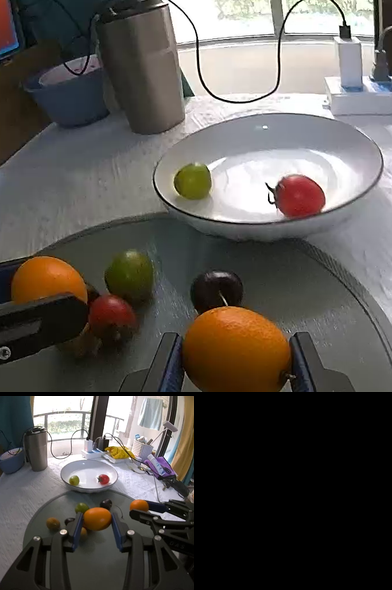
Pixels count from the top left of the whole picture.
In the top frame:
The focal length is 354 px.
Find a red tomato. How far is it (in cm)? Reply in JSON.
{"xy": [300, 196], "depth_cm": 22.0}
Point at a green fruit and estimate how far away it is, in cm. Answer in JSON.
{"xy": [193, 181], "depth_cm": 25.8}
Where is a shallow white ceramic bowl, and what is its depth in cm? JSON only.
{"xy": [355, 144], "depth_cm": 27.6}
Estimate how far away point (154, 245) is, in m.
0.25
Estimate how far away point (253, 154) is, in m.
0.32
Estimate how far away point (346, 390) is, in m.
0.09
